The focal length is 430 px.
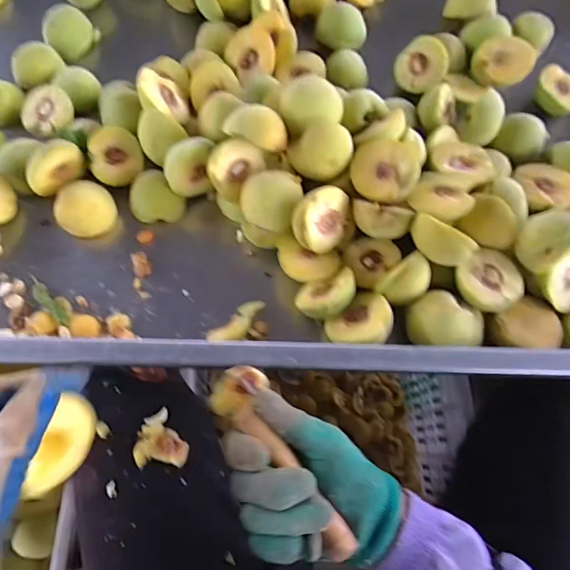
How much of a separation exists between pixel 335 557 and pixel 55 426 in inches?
7.81

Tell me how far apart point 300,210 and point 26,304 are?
0.900ft

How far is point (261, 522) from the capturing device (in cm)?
25.7

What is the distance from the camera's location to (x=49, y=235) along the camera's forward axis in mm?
435

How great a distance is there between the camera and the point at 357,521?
0.28 metres

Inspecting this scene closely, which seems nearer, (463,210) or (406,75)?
(463,210)

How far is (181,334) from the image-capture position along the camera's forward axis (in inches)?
16.00

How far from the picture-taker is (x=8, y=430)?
0.22m

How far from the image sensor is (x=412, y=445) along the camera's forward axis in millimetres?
650

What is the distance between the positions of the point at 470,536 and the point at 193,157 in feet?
1.27

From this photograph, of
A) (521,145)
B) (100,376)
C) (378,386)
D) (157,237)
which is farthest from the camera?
(378,386)

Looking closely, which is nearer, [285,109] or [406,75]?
[285,109]

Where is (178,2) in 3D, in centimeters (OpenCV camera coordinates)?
(-13.2, -34.4, 54.8)

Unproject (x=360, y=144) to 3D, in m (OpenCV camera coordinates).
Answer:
(0.071, -0.132, 0.426)

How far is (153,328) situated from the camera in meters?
0.41

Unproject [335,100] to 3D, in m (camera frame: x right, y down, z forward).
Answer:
(0.046, -0.171, 0.418)

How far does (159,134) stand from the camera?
0.44m

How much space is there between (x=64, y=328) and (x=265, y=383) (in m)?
0.21

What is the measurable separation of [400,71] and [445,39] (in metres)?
0.06

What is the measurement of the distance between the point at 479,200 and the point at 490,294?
0.09 meters

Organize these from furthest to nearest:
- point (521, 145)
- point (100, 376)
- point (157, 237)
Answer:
point (521, 145) → point (157, 237) → point (100, 376)

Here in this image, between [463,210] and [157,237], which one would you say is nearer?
[463,210]

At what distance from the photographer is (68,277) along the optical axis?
415mm
